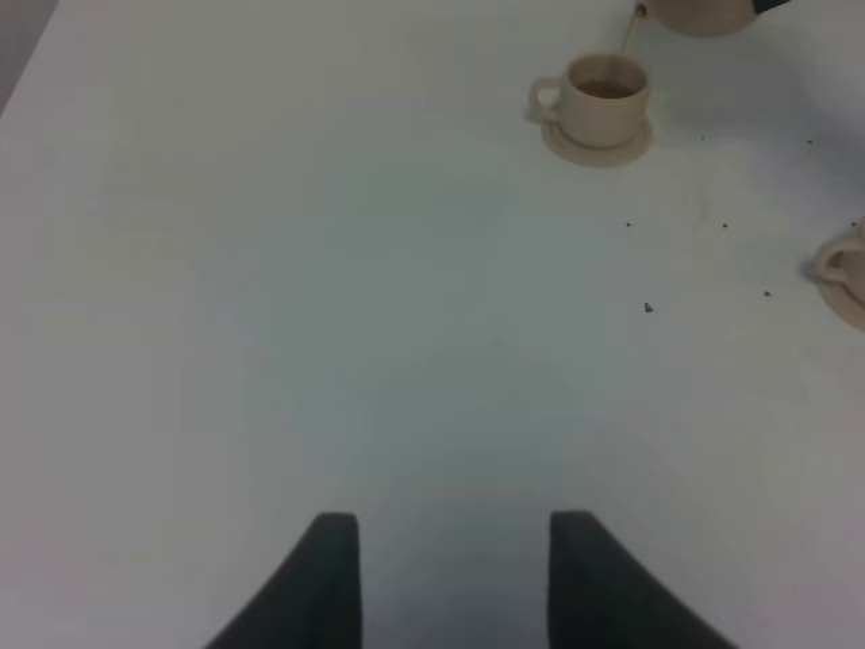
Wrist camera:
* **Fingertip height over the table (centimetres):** 23.8
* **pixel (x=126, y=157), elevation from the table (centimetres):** 0.0
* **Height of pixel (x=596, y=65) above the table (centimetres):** 3.7
